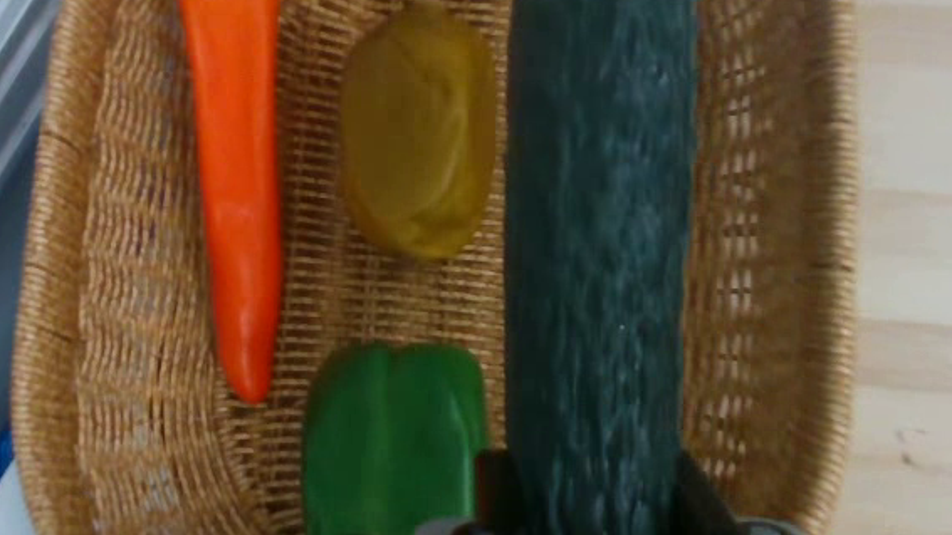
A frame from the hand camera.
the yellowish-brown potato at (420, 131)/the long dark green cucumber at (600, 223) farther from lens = yellowish-brown potato
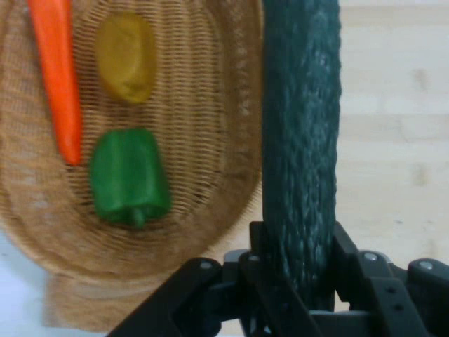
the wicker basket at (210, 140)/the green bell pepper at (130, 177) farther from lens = wicker basket
